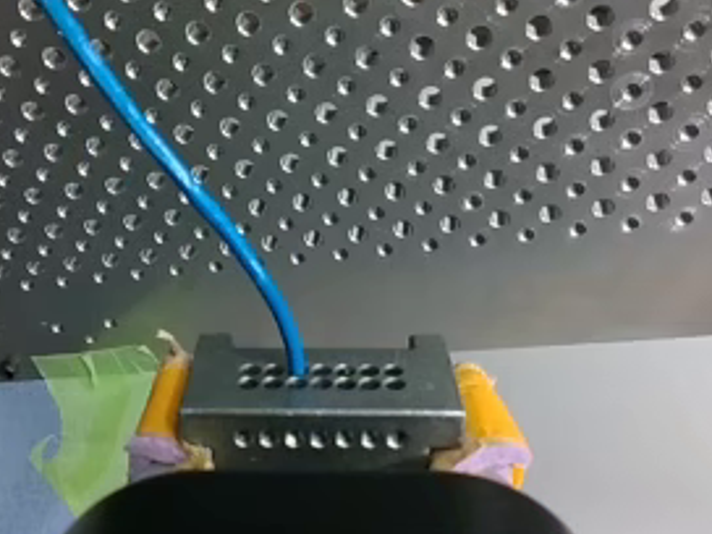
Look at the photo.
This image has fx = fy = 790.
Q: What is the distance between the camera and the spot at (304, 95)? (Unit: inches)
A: roughly 11.8 inches
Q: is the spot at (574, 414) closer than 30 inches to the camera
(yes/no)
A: yes
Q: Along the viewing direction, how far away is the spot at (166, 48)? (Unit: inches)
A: roughly 11.5 inches
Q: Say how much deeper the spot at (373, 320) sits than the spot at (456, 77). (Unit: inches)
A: roughly 3.3 inches
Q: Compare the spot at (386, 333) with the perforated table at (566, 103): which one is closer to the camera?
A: the perforated table at (566, 103)
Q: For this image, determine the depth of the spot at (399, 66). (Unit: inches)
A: roughly 11.4 inches
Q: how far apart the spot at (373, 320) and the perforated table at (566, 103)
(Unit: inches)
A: roughly 5.4 inches
